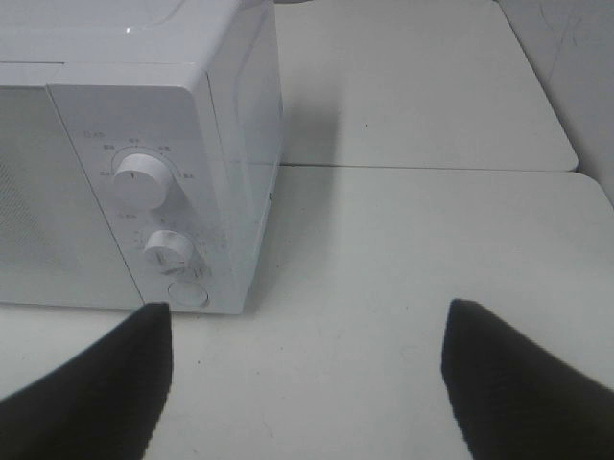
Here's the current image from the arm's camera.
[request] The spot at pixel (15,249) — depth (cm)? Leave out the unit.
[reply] 41.2
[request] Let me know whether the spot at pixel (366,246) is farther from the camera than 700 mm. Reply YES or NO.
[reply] NO.
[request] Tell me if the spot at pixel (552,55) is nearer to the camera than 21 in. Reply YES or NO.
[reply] NO.
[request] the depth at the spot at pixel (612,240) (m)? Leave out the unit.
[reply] 0.524
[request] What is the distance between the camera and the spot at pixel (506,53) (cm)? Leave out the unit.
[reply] 84.1
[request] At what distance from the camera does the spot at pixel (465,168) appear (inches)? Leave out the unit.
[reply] 24.3
